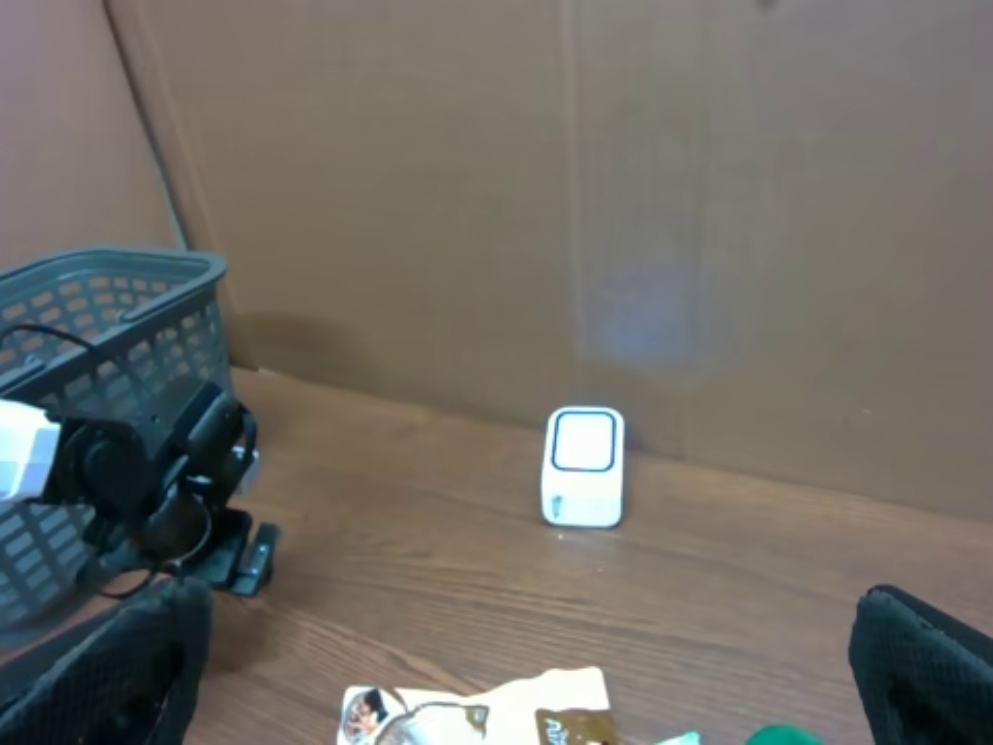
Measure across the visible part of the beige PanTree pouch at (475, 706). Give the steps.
Real span ≈ 22.1 cm
Edge pixels: (344, 706), (609, 706)
Span in pixels = 609 - 344 = 265 px
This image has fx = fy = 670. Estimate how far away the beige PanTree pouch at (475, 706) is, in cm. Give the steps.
Depth = focal length × real span / span in pixels = 670 × 22.1 / 265 = 55.9 cm
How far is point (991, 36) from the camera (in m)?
0.530
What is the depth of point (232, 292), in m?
1.135
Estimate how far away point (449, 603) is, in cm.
69.1
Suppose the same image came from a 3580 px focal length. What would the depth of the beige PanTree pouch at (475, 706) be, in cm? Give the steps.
Depth = focal length × real span / span in pixels = 3580 × 22.1 / 265 = 298.6 cm
